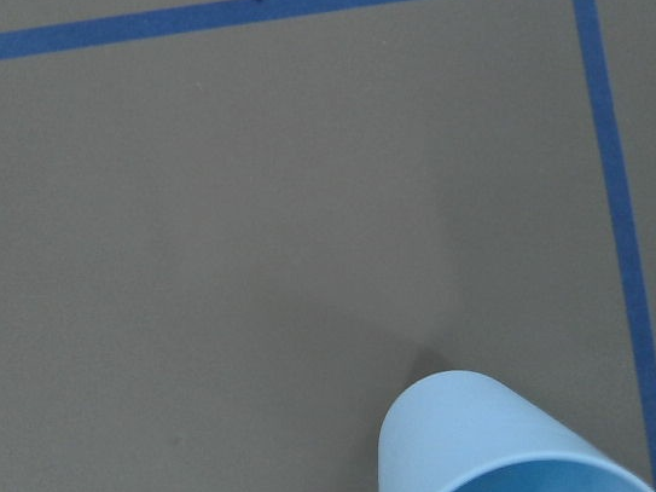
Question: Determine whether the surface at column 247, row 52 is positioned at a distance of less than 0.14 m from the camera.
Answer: no

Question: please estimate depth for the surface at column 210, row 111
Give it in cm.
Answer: around 22.4 cm

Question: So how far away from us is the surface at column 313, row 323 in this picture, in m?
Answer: around 0.227 m

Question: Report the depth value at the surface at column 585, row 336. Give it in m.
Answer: around 0.235 m

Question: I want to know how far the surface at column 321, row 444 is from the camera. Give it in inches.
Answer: around 8.9 in

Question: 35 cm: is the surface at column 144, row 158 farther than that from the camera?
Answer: no

